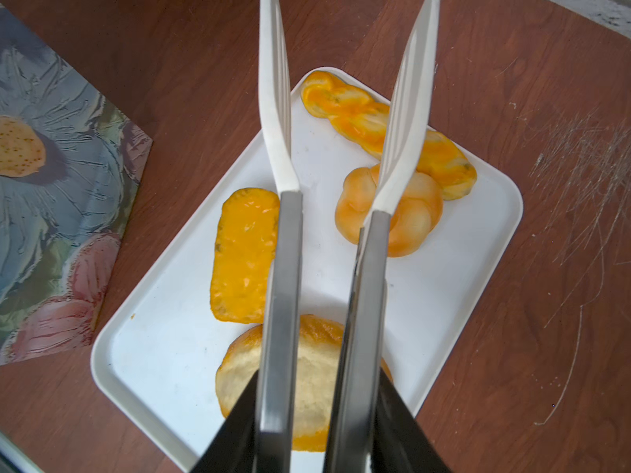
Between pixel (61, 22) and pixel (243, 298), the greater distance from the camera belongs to pixel (61, 22).
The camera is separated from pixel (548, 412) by 9.3 in.
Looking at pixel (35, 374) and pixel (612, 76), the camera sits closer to pixel (35, 374).
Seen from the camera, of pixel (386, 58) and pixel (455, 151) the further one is pixel (386, 58).
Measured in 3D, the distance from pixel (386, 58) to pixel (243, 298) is 11.5 in.
